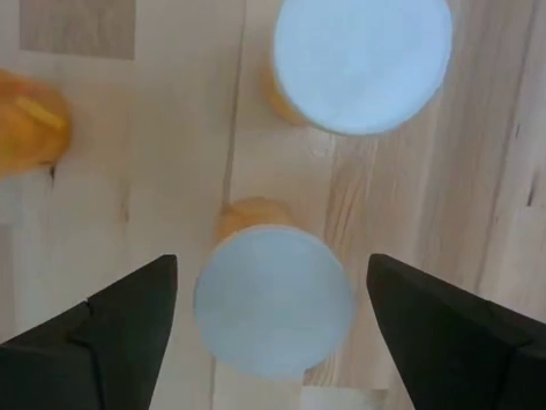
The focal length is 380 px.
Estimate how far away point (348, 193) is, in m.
0.167
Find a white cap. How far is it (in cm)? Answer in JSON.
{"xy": [364, 47], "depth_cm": 9.3}
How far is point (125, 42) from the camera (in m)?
0.152
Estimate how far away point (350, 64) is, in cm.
9.4
